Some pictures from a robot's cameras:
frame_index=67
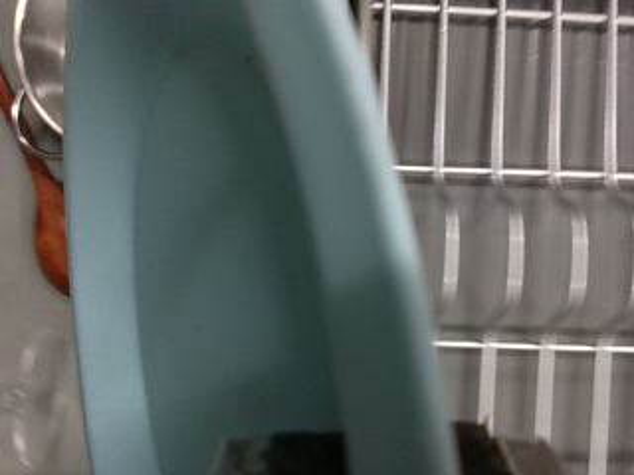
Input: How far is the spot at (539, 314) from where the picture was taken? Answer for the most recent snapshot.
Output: 336mm
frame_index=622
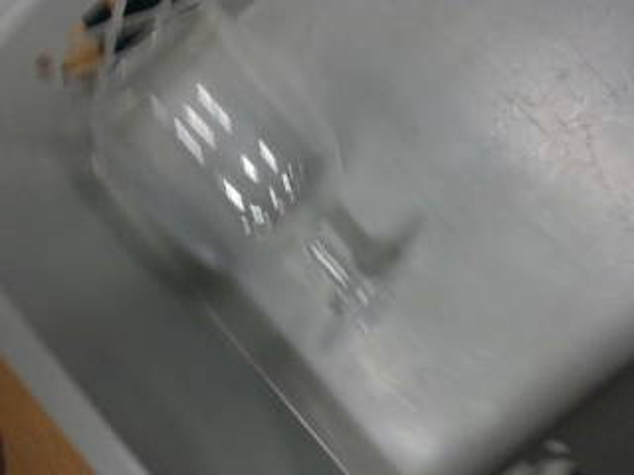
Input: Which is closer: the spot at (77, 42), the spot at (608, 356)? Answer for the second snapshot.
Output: The spot at (77, 42)
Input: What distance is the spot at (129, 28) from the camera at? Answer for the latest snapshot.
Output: 254mm
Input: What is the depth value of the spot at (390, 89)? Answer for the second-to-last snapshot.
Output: 331mm
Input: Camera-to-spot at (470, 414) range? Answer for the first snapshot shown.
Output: 336mm
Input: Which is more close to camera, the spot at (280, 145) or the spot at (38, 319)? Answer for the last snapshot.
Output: The spot at (38, 319)
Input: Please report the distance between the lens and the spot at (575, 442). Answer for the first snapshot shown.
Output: 339mm
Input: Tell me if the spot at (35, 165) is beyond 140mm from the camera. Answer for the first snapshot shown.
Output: Yes
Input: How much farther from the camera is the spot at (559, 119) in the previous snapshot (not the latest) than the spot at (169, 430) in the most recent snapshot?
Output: 89mm
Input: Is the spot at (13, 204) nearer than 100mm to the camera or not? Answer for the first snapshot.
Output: No
